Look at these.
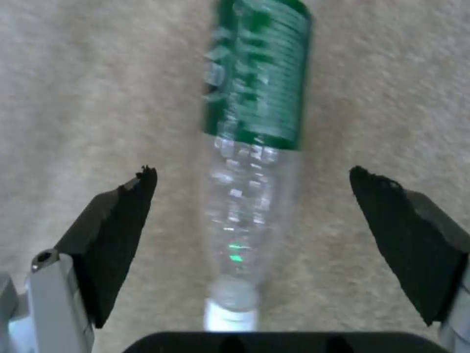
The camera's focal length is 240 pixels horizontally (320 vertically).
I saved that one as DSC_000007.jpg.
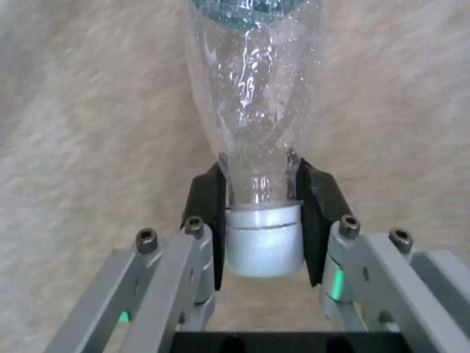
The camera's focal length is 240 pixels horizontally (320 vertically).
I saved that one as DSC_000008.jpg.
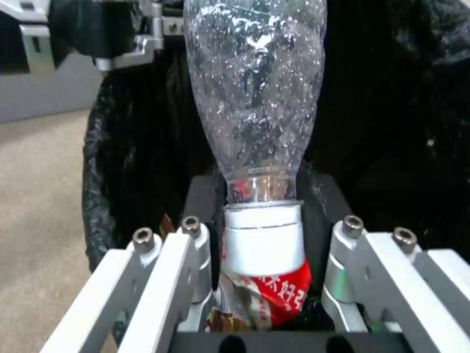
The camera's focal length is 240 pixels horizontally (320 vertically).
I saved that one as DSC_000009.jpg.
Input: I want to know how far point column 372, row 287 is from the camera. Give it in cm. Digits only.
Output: 7.2
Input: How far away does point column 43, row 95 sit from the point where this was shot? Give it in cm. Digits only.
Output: 66.8
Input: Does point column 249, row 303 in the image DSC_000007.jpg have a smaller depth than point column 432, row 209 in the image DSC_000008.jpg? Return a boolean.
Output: true
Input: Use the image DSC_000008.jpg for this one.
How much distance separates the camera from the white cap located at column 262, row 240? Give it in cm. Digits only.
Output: 10.4
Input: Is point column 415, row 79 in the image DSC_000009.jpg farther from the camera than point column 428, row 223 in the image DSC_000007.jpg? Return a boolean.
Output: true
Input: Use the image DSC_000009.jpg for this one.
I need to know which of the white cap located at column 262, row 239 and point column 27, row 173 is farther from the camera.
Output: point column 27, row 173
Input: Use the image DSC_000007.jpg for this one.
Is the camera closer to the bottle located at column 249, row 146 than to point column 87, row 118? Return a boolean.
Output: true
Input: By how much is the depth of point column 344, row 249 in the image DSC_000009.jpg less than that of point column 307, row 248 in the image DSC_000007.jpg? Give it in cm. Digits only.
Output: 8.7
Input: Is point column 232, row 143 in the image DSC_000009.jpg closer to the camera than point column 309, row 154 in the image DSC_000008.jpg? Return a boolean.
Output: true
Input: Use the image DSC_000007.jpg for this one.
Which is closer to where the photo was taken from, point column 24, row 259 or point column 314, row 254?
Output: point column 314, row 254
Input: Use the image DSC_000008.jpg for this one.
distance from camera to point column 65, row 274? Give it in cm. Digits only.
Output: 21.6
